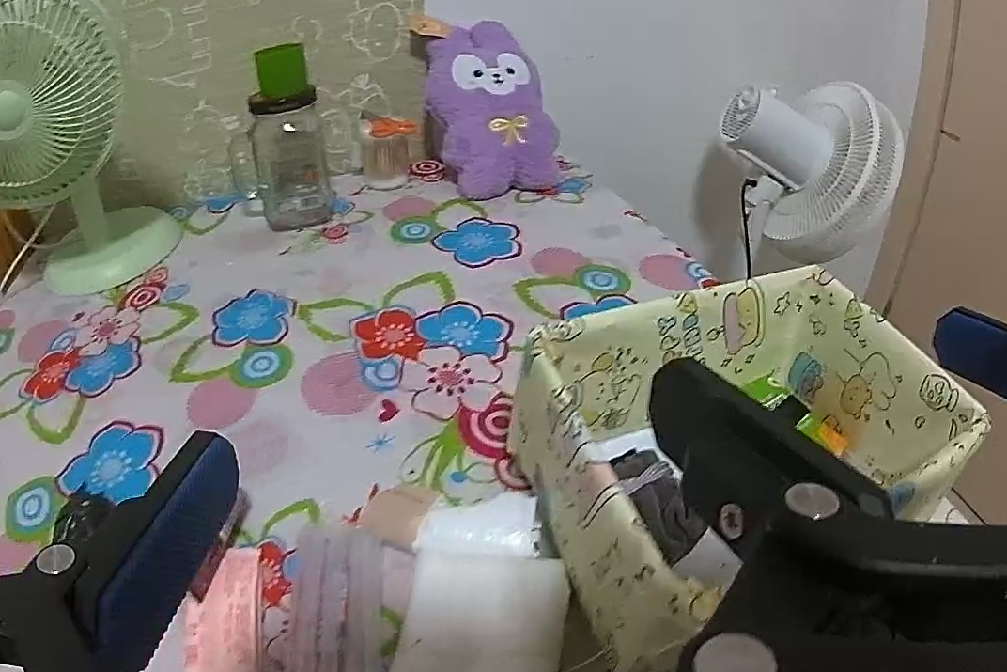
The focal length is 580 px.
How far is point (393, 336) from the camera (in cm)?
42.9
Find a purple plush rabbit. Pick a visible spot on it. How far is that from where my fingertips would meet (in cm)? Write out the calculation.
Where the fingertips would meet: pixel (472, 423), depth ≈ 13.1 cm
Purple plush rabbit: pixel (492, 110), depth ≈ 61.6 cm
Forward = object depth − fingertip depth = 61.6 − 13.1 = 48.5 cm
Right of the fingertips ≈ 2.1 cm
Down from the fingertips ≈ -21.2 cm
Total distance = √(forward² + right² + down²) = √(48.5² + 2.1² + (-21.2)²) = 53.0 cm
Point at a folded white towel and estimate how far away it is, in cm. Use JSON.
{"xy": [478, 650], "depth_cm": 20.5}
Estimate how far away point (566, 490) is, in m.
0.222
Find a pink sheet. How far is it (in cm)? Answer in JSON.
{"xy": [224, 641], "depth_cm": 21.5}
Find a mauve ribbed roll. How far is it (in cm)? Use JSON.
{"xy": [337, 622], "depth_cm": 21.5}
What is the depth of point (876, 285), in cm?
116.1
